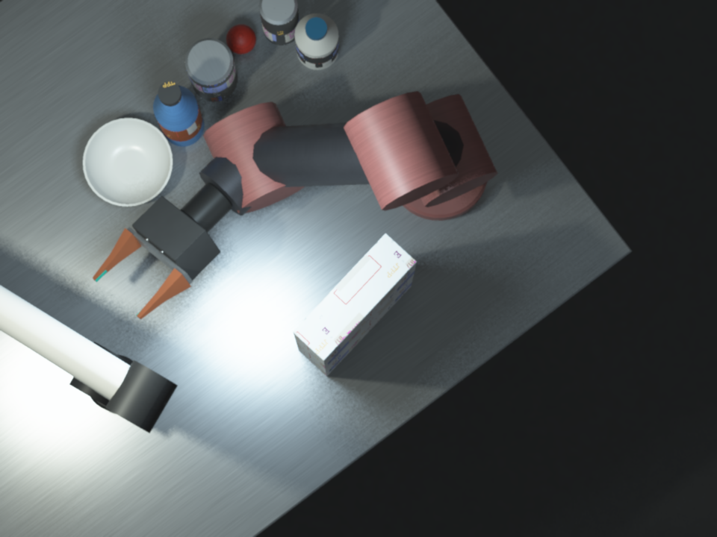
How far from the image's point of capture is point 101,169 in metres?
3.013

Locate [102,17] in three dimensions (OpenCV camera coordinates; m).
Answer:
(-0.366, -0.360, 3.052)

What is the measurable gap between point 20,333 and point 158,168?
0.519m

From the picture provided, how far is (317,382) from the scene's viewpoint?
2.989 metres

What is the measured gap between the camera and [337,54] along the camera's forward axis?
9.941 feet

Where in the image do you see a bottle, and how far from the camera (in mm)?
(317, 41), 2933 mm

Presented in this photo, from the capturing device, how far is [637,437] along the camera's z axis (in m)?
3.635

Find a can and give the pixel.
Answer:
(279, 20)

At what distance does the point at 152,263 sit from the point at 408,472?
80.6 cm

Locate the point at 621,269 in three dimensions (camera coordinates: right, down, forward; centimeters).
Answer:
(45.2, 0.2, 367.1)

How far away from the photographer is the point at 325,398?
298.6 centimetres

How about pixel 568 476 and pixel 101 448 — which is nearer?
pixel 101 448

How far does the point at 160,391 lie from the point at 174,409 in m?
0.506

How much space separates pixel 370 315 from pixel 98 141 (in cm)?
50.3

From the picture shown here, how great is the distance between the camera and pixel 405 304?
118.20 inches

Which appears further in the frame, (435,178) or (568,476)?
(568,476)

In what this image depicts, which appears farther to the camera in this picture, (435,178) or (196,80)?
(196,80)

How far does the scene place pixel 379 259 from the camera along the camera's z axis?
2.723 metres

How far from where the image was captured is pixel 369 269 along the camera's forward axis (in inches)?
107.15
